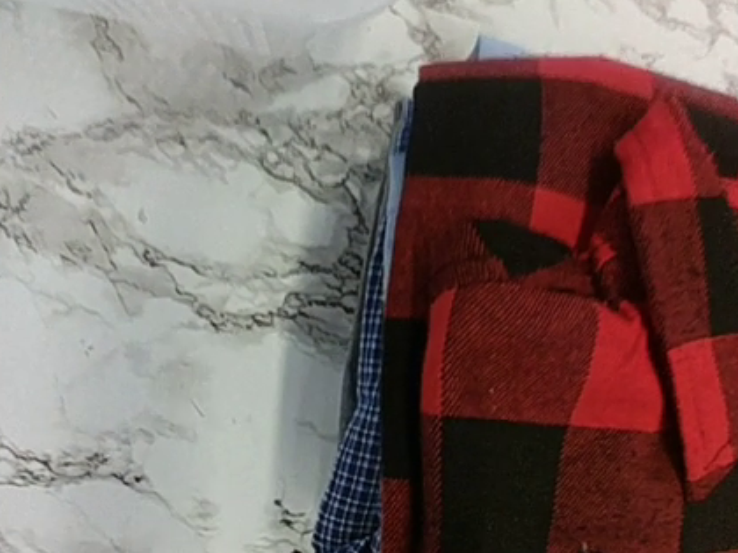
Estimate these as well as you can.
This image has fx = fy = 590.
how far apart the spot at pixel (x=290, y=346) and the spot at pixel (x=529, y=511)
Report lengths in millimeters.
154

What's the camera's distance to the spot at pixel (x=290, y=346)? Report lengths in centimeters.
26.8

